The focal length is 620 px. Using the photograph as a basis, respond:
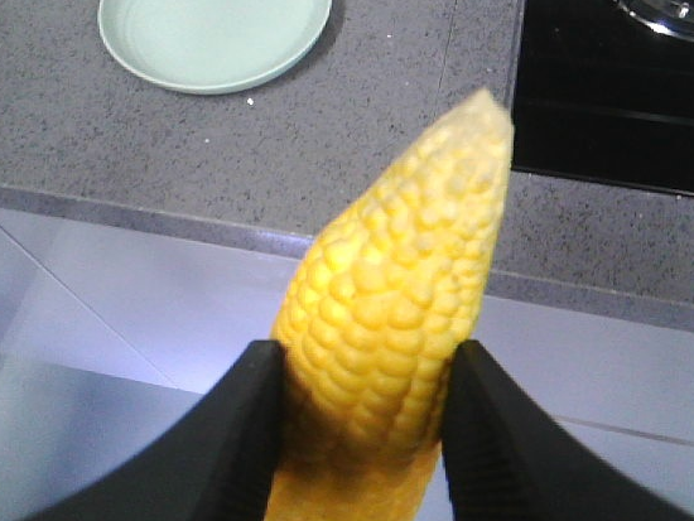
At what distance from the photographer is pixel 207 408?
9.1cm

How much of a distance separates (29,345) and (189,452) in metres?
1.087

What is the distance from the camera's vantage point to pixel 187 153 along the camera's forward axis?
490mm

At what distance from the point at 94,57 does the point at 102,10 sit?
1.58 inches

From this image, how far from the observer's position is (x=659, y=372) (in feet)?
1.808

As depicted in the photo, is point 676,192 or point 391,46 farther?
point 391,46

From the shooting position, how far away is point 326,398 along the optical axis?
0.108m

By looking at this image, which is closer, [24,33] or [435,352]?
[435,352]

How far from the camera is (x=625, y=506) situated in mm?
68

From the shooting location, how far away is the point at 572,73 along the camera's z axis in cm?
50.4

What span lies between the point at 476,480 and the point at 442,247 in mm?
36

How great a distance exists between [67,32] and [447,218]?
0.565m

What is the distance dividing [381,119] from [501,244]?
5.49 inches

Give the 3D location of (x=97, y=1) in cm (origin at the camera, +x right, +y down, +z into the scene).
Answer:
(-22.9, -23.9, 57.7)

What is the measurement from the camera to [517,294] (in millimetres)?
460

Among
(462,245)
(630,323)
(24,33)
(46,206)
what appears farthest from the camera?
(24,33)

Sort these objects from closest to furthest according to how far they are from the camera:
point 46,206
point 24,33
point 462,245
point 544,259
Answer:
point 462,245 < point 544,259 < point 46,206 < point 24,33

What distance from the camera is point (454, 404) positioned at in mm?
107

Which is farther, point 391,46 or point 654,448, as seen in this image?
point 654,448

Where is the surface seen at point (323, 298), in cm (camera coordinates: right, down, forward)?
(-0.4, 0.6, 10.6)

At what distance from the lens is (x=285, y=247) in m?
0.493

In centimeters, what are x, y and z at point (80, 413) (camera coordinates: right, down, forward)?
(-49.5, 28.3, 120.3)
